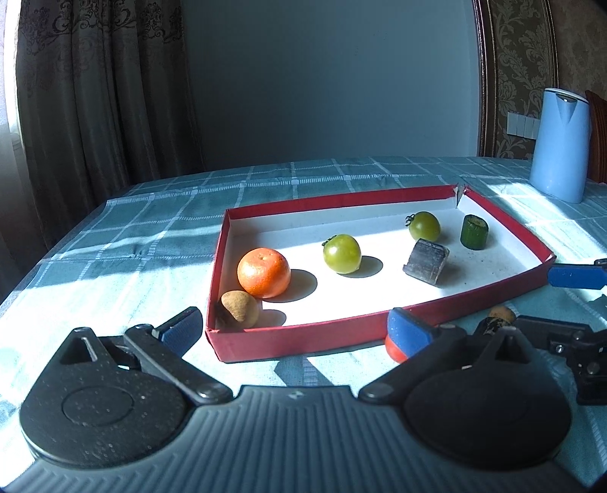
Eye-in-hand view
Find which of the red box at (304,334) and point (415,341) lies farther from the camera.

The red box at (304,334)

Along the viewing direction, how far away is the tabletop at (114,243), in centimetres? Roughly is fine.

34 centimetres

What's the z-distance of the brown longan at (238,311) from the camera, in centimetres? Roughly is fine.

19 centimetres

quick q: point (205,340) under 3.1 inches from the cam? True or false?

False

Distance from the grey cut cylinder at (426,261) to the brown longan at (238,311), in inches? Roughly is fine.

6 inches

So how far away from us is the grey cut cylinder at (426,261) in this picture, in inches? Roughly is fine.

9 inches

